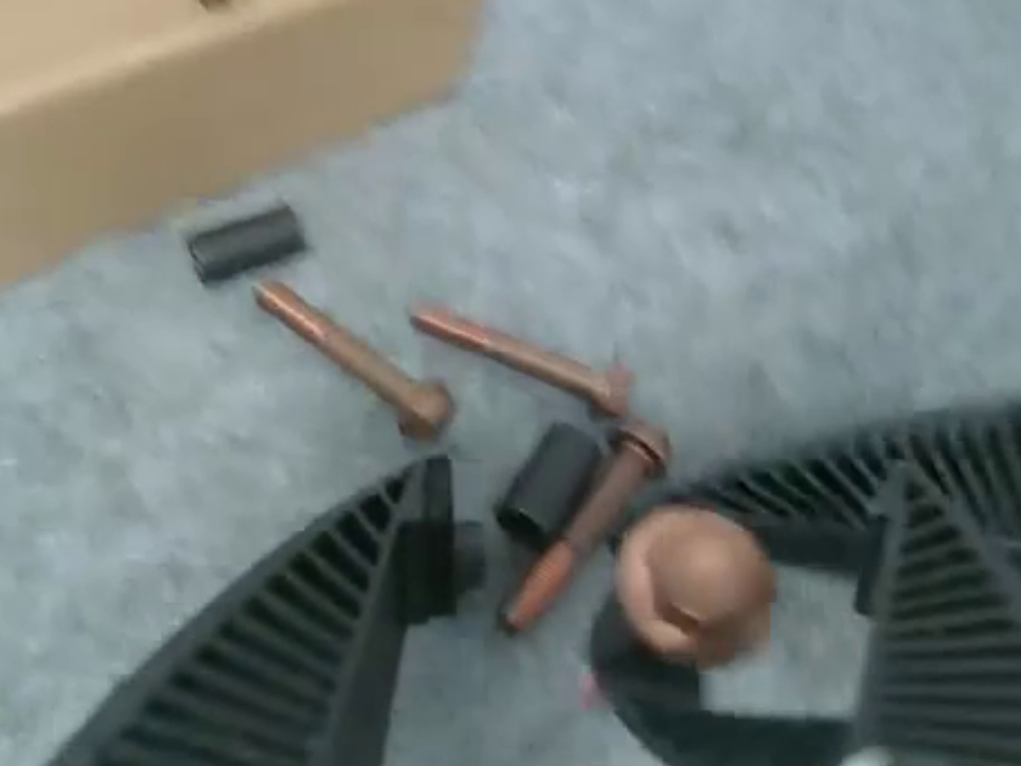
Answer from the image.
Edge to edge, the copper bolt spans 2.1 centimeters.
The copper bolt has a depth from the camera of 12.5 centimeters.
